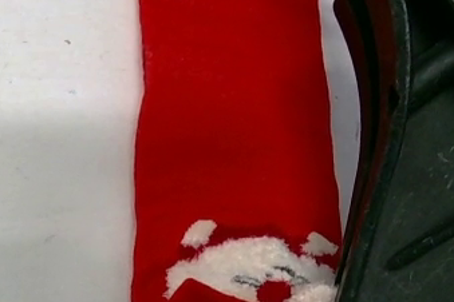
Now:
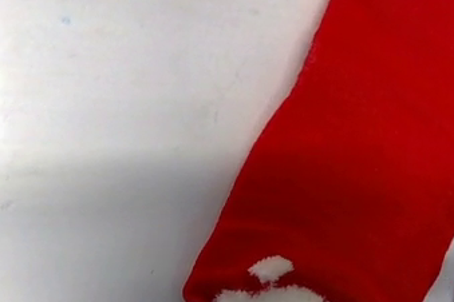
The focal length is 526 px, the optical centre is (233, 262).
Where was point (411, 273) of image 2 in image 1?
moved
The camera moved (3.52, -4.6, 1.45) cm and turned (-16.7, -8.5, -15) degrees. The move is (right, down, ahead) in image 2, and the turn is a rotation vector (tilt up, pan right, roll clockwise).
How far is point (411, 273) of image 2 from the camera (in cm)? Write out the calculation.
Same point in image 1: it moved, so can't triangulate
Depth ≈ 17.8 cm
